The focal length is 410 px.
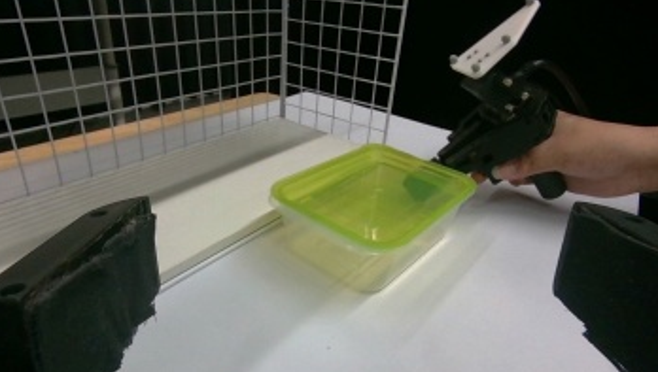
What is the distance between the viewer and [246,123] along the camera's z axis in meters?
0.547

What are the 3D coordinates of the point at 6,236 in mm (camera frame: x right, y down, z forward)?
(-223, 35, 275)

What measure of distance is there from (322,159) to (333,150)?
3.3 cm

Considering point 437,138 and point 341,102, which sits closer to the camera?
point 437,138

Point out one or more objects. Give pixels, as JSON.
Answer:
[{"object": "basket", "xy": [106, 95]}]

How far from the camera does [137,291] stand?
0.262ft

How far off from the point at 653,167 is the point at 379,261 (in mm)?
264

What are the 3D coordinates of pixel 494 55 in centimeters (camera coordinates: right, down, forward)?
(13.5, -10.6, 34.1)

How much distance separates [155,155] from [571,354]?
1.271ft

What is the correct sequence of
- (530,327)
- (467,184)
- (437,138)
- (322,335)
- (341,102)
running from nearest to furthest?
1. (322,335)
2. (530,327)
3. (467,184)
4. (437,138)
5. (341,102)

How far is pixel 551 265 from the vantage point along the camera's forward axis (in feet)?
1.089

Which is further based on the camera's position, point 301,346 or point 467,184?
point 467,184

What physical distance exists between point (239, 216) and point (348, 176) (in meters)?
0.106

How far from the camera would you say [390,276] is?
0.287 metres

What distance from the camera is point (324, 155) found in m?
0.453

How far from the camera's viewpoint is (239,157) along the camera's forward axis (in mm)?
425

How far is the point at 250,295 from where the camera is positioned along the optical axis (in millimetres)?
270

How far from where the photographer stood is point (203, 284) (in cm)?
27.5
